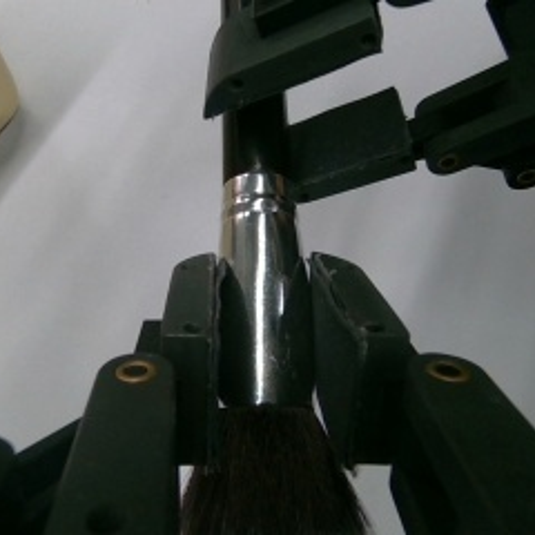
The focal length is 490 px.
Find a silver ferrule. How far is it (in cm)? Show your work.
Location: (264, 288)
Endpoints: (266, 172), (266, 402)
Apparent size = 402 - 172 = 230 px
Actual size: about 4.4 cm
Depth = focal length * actual size / apparent size = 490 * 4.4 / 230 = 9.4 cm
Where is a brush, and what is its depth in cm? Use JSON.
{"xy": [270, 487], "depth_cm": 7.1}
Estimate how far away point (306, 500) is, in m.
0.069
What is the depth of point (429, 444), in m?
0.060
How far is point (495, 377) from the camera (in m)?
0.201
